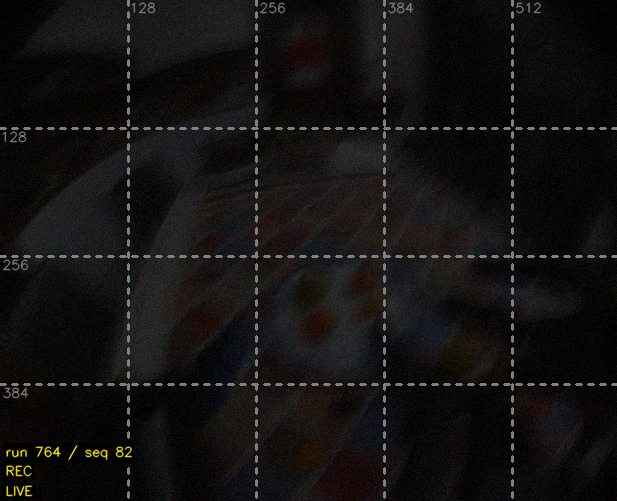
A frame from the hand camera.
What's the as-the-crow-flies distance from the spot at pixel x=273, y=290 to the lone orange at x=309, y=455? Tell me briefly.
Around 238 mm, point to point.
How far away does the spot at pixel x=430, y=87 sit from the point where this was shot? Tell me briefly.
That's 1293 mm.
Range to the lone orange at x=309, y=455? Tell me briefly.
About 174 mm from the camera.
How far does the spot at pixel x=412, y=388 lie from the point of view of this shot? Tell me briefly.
Approximately 69 mm.
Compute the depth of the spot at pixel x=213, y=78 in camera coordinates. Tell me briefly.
1445 mm.
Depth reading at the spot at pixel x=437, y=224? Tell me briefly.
That's 481 mm.
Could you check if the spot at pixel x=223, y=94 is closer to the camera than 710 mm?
No.
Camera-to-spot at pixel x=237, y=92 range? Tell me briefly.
Around 1572 mm.
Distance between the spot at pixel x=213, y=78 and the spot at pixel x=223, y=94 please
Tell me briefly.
Close to 206 mm.
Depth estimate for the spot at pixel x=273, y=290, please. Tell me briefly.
356 mm from the camera.
